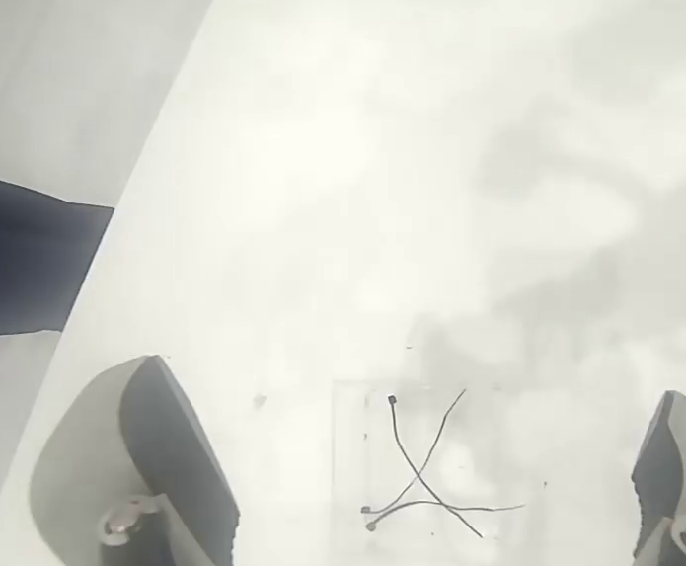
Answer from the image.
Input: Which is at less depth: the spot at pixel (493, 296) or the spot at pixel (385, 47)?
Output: The spot at pixel (493, 296)
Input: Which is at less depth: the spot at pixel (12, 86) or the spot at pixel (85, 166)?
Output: The spot at pixel (85, 166)
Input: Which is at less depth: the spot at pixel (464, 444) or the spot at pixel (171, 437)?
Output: The spot at pixel (171, 437)
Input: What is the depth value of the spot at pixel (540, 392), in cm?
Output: ~24.5 cm
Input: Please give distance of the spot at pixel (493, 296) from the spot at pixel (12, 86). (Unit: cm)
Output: ~200.7 cm
